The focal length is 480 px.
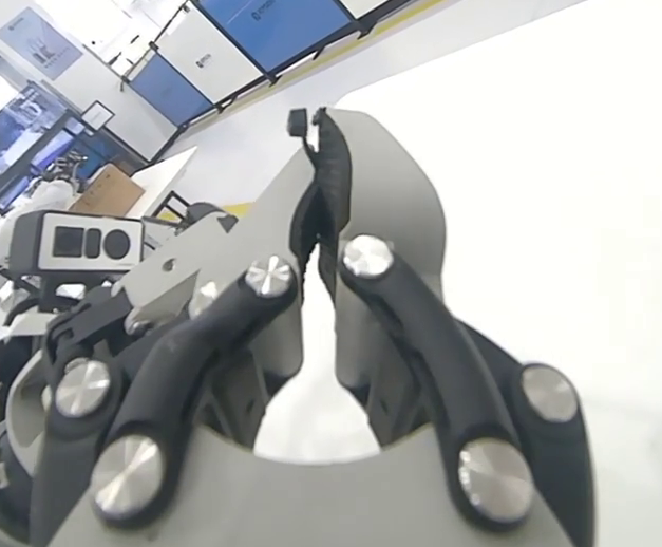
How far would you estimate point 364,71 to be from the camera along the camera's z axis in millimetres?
2515

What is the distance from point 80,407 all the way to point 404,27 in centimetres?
281.1

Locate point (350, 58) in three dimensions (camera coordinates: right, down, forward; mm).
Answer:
(120, -1370, 2779)

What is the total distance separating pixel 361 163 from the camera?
107mm

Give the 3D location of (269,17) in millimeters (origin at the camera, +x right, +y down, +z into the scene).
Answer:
(-452, -1844, 3080)

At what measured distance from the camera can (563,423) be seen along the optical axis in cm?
7.3

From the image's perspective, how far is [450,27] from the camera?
6.736 feet

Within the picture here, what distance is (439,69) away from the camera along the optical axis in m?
0.54

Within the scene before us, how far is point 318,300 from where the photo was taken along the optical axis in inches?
18.14

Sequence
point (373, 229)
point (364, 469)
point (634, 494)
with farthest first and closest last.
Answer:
point (634, 494), point (373, 229), point (364, 469)

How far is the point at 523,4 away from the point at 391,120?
1.65m

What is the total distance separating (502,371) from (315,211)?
0.06 m

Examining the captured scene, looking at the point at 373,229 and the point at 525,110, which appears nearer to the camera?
the point at 373,229

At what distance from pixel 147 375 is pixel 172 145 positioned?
200.50 inches

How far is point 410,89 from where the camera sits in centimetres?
56.5

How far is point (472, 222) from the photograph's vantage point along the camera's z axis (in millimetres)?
367

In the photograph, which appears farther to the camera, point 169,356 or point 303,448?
point 303,448

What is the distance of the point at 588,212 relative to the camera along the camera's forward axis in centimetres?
29.4

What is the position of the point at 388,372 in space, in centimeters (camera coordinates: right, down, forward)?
(1.0, 1.6, 9.1)

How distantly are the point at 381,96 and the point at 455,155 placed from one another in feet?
0.80

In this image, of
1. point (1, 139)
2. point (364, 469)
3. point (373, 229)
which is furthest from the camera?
point (1, 139)

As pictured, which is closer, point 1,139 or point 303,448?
point 303,448

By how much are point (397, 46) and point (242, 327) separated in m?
2.64
